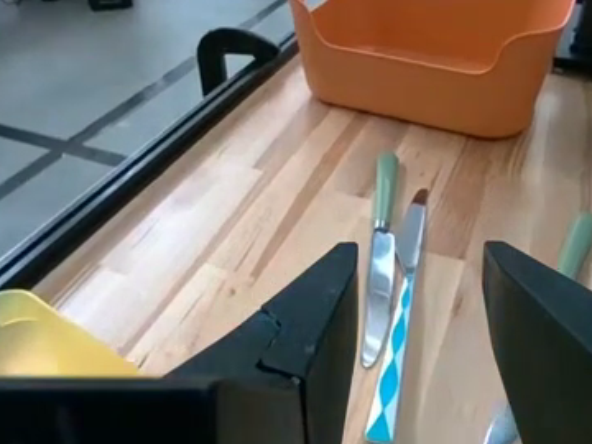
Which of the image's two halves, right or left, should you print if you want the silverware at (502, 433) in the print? right
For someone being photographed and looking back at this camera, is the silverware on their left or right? left
